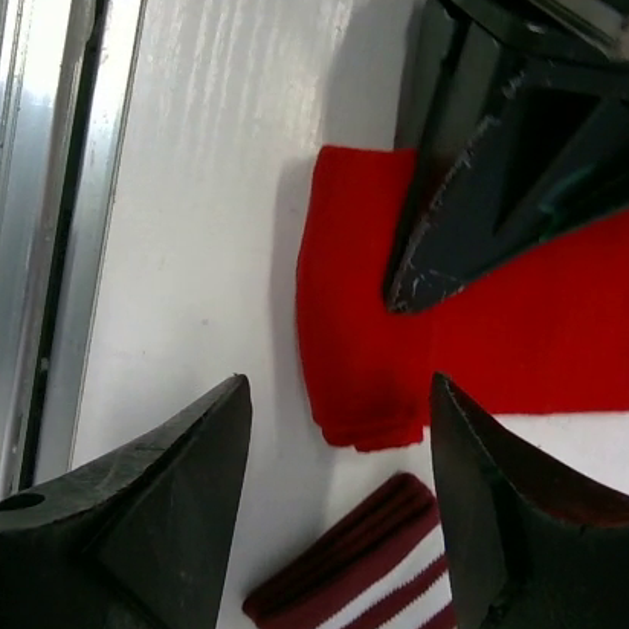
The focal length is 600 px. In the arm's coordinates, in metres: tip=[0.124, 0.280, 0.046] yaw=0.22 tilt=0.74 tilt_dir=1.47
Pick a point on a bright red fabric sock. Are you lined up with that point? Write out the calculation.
Bright red fabric sock: pixel (588, 325)
Spot straight below the gripper: (316, 363)
Gap right in the picture ~ 0.096 m
Gap up in the picture ~ 0.005 m
Picture right, in the arm's axes = (cos(yaw), sin(yaw)) = (cos(0.22), sin(0.22)) = (0.976, 0.218)
Picture up, in the arm's axes = (-sin(yaw), cos(yaw)) = (-0.218, 0.976)
Move = gap right * picture right + gap up * picture up = 0.096 * (0.976, 0.218) + 0.005 * (-0.218, 0.976) = (0.093, 0.026) m
Goal = tip + move = (0.124, 0.280) + (0.093, 0.026) = (0.217, 0.306) m
Distance to move = sqrt(0.093**2 + 0.026**2) = 0.097 m
Lined up (within 0.02 m)? 0.097 >= 0.02, so no
